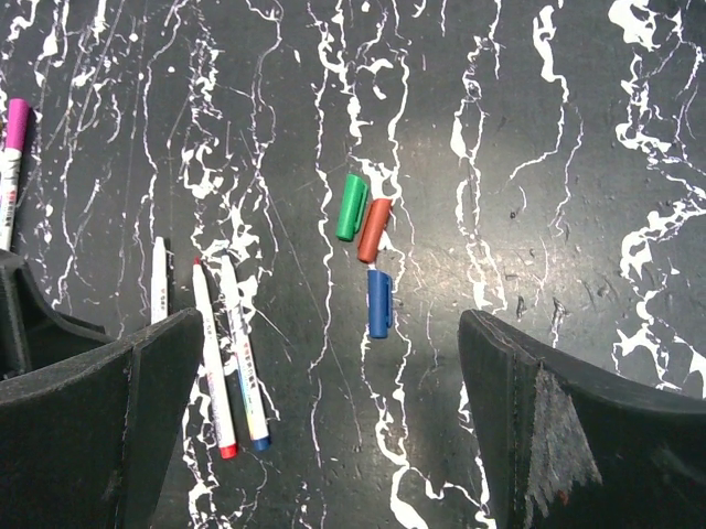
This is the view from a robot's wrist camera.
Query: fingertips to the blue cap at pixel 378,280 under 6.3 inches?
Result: yes
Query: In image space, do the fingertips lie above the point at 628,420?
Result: yes
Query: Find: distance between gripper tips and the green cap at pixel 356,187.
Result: 5.8 inches
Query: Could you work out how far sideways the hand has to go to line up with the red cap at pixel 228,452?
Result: 2.8 inches left
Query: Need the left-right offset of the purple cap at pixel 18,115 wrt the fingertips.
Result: 10.1 inches left
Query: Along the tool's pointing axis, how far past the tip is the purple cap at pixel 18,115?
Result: 9.3 inches
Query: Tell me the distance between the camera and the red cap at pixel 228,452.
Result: 10.8 inches
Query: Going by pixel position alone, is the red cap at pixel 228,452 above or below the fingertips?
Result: below
